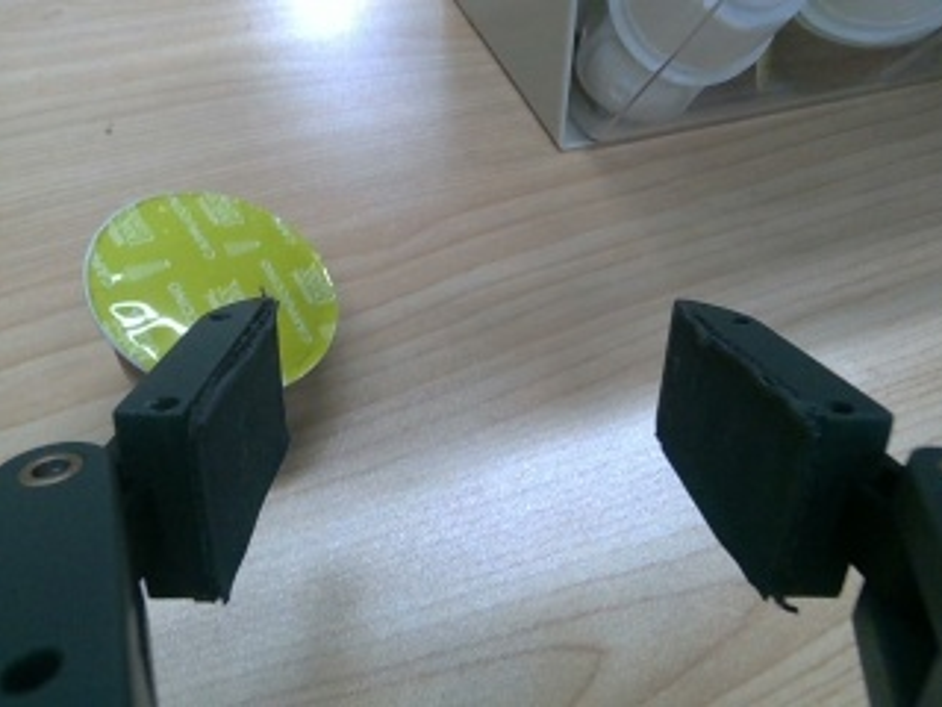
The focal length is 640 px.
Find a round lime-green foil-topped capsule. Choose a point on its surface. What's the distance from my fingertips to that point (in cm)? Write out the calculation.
Where the fingertips would meet: pixel (461, 326), depth ≈ 10.8 cm
Round lime-green foil-topped capsule: pixel (192, 251), depth ≈ 13.9 cm
Ahead = object depth - fingertip depth = 13.9 - 10.8 = 3.1 cm
Right of the fingertips ≈ -5.7 cm
Down from the fingertips ≈ -1.8 cm
Distance = sqrt(ahead^2 + right^2 + down^2) = sqrt(3.1^2 + (-5.7)^2 + (-1.8)^2) = 6.7 cm
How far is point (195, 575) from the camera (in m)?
0.076
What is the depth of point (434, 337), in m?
0.174
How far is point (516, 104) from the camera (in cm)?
23.4
